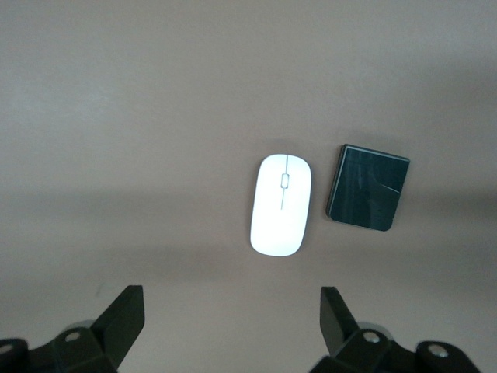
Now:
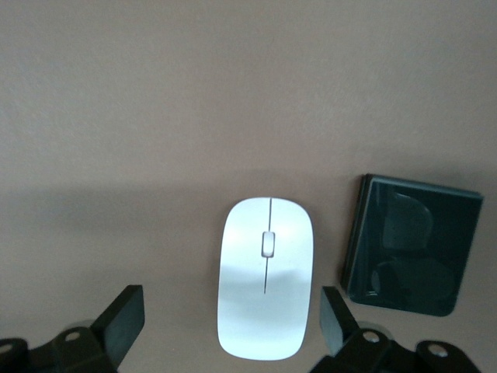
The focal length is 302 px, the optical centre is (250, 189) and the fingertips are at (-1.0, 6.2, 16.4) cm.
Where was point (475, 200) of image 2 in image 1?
[405, 162]
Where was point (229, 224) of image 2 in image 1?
[262, 169]
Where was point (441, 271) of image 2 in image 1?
[384, 204]
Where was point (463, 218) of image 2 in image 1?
[398, 172]
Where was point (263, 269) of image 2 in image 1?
[281, 195]
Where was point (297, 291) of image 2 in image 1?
[300, 209]
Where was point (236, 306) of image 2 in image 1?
[264, 217]
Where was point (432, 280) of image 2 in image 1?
[379, 208]
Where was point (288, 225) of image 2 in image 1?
[297, 171]
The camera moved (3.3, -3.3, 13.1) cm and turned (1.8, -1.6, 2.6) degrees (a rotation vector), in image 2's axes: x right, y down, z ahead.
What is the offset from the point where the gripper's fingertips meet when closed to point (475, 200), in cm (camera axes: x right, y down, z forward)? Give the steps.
In image 1: (405, 162)
Lens distortion: small
With the camera's turn undone = (405, 162) rotated by (-1.8, 1.6, -2.6) degrees = (414, 164)
Shift in x = 414 − 475 = -61 px
Pixels from centre = 414 − 250 = 164 px
Depth = (focal length × move right − pixels from centre × move ahead) / shift = (302 × 3.3 − 164 × 13.1) / (-61) = (996.6 − 2148.4) / (-61) = -1151.8 / (-61) = 18.9 cm
Right of the camera = (x − centre x) × depth / focal length = (475 − 250) × 18.9 / 302 = 14.1 cm
Down from the camera = (y − centre y) × depth / focal length = (200 − 189) × 18.9 / 302 = 0.7 cm
Offset = (right, down, depth) − fingertips = (14.1, 0.7, 18.9) − (-1.0, 6.2, 16.4) = (15.1, -5.5, 2.5) cm
Between the fingers? no
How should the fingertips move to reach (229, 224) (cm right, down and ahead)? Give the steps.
In image 1: (262, 169)
Lens distortion: small
With the camera's turn undone = (262, 169) rotated by (-1.8, 1.6, -2.6) degrees = (270, 178)
Shift in y = 178 − 224 = -46 px
Pixels from centre = 178 − 189 = -11 px
Depth = (focal length × move down − pixels from centre × move ahead) / shift = (302 × (-3.3) − (-11) × 13.1) / (-46) = (-996.6 − (-144.1)) / (-46) = -852.5 / (-46) = 18.5 cm
Right of the camera = (x − centre x) × depth / focal length = (229 − 250) × 18.5 / 302 = -1.3 cm
Down from the camera = (y − centre y) × depth / focal length = (224 − 189) × 18.5 / 302 = 2.1 cm
Offset = (right, down, depth) − fingertips = (-1.3, 2.1, 18.5) − (-1.0, 6.2, 16.4) = (-0.3, -4.1, 2.1) cm
Between the fingers? no
